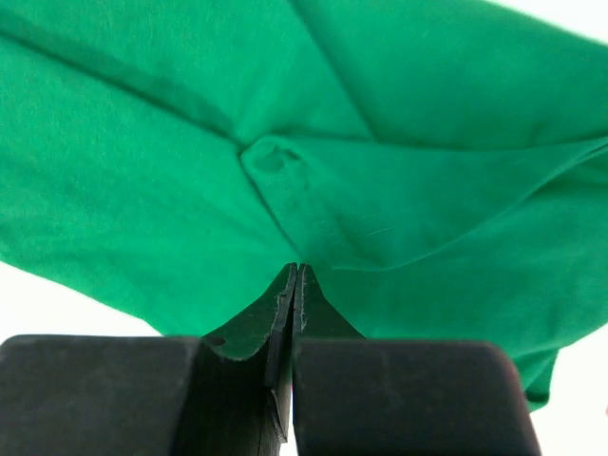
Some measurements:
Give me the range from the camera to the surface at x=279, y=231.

6.4 inches

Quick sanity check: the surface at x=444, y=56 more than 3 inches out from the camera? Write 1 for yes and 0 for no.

1

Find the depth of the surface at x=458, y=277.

6.7 inches

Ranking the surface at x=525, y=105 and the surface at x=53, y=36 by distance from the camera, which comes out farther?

the surface at x=525, y=105

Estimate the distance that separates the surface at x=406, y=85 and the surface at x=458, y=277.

3.5 inches

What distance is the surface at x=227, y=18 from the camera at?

5.1 inches

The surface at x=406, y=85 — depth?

5.9 inches

